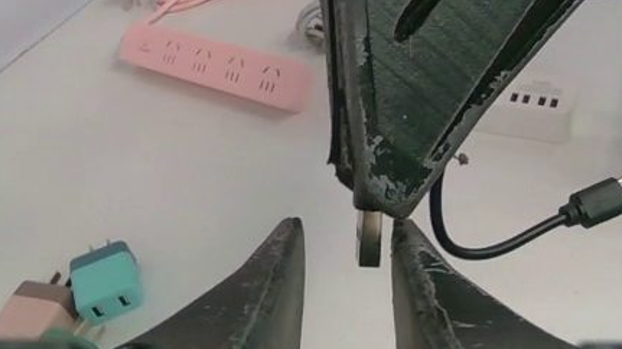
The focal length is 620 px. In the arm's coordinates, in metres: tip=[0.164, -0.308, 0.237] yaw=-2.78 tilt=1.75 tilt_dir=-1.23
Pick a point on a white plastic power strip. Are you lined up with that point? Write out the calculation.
White plastic power strip: at (531, 110)
Where the gripper would land if lowered straight down: (347, 233)
Offset right in the image ≈ 0.114 m
Offset up in the image ≈ 0.291 m
Image right, in the arm's axes = (cos(yaw), sin(yaw)) = (cos(-2.78), sin(-2.78)) = (-0.935, -0.354)
Image up, in the arm's axes = (-sin(yaw), cos(yaw)) = (0.354, -0.935)
Move = offset right * image right + offset up * image up = 0.114 * (-0.935, -0.354) + 0.291 * (0.354, -0.935) = (-0.004, -0.312) m
Target = tip + move = (0.164, -0.308) + (-0.004, -0.312) = (0.160, -0.620) m
Length of the move = sqrt((-0.004)^2 + (-0.312)^2) = 0.312 m
Lined up (within 0.02 m)? 0.312 >= 0.02, so no
